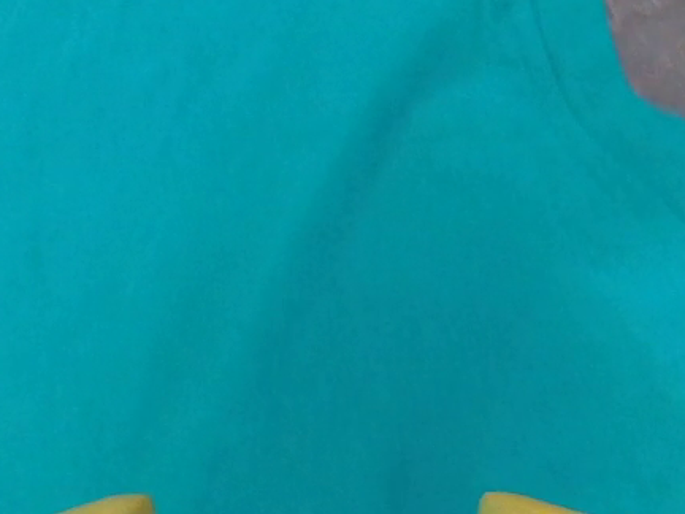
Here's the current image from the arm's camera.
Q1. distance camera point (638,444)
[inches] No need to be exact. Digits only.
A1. 5

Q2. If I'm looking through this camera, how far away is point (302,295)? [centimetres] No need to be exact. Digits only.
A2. 15

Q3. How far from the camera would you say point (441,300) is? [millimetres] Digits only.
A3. 148

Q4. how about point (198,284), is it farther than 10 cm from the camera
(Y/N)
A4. Y

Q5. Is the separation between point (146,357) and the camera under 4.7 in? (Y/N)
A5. N

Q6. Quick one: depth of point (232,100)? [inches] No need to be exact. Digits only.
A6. 6

